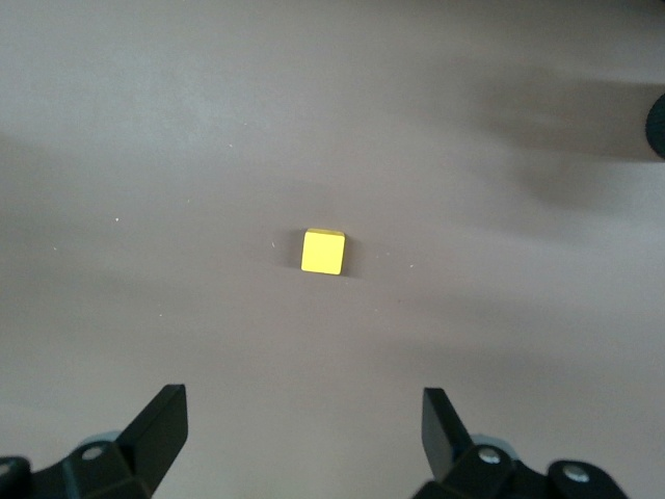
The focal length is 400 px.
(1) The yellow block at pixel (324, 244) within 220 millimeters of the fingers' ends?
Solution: no
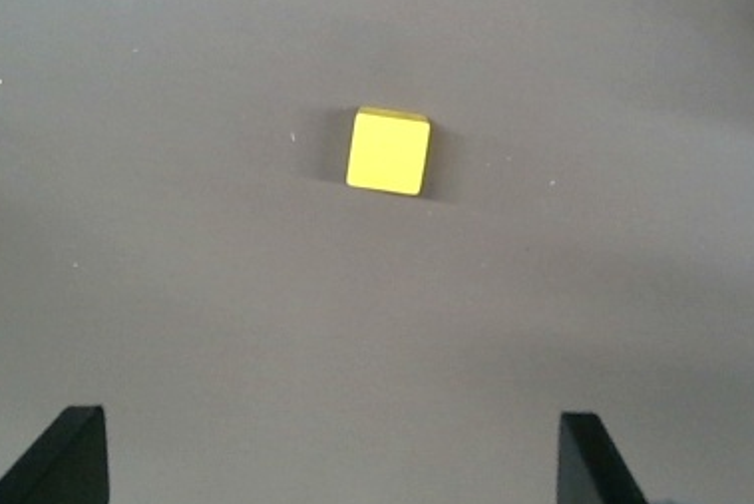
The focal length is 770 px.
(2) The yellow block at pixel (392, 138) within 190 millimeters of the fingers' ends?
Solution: no
